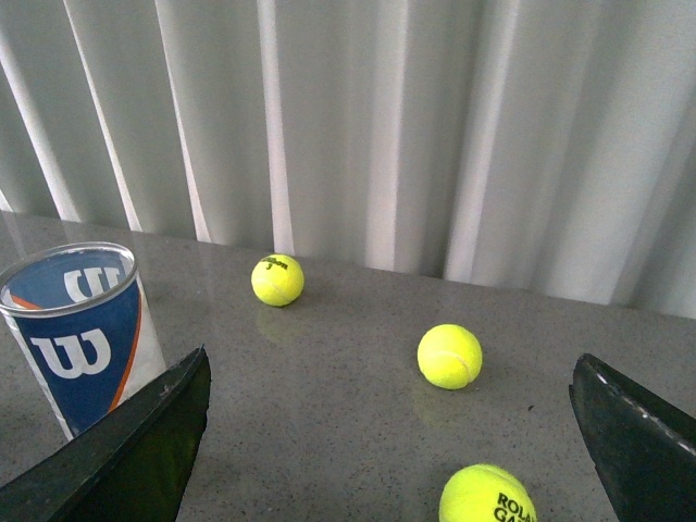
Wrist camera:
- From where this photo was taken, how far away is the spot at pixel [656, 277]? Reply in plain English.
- Along the camera's viewing axis, the spot at pixel [656, 277] is 24.3 inches out.
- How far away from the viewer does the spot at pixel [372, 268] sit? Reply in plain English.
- The spot at pixel [372, 268] appears at a camera distance of 27.6 inches.
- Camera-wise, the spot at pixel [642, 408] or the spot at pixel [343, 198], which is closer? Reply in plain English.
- Comparing the spot at pixel [642, 408] and the spot at pixel [343, 198], the smaller distance from the camera belongs to the spot at pixel [642, 408].
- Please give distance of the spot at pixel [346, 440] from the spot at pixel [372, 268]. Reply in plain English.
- The spot at pixel [346, 440] and the spot at pixel [372, 268] are 13.3 inches apart.
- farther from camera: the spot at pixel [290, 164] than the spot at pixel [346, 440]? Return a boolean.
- true
